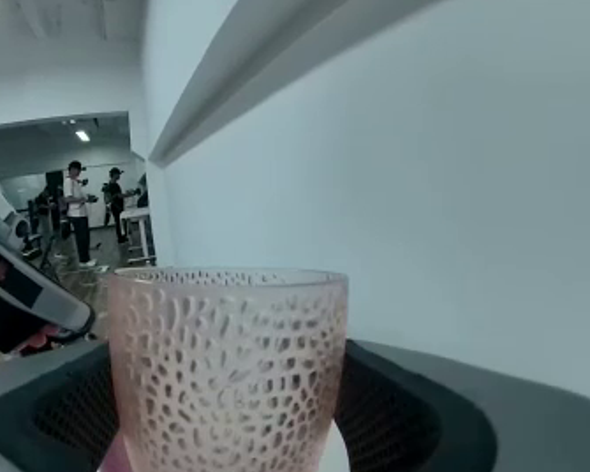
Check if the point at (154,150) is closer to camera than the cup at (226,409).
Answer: no
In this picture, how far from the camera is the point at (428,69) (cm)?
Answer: 35.0
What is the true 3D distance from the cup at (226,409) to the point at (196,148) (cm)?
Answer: 161.2
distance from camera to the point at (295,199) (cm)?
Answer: 70.3
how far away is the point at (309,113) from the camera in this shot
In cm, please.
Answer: 59.4
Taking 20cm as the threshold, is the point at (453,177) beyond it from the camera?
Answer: yes
